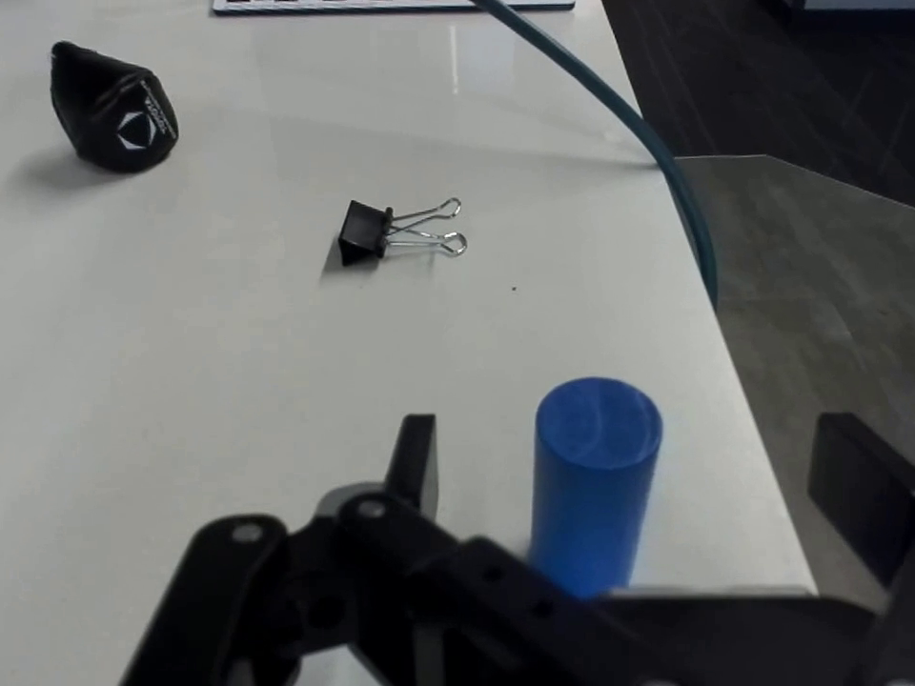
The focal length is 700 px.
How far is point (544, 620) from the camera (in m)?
0.08
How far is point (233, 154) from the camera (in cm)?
41.0
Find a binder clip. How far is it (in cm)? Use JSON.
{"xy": [364, 232], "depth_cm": 32.0}
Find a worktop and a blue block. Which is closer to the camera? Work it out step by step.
Worktop: at (196, 399), depth ≈ 26.0 cm
Blue block: at (596, 491), depth ≈ 15.8 cm
Comparison: 15.8 < 26.0
Closer to the camera: blue block
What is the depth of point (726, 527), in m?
0.21
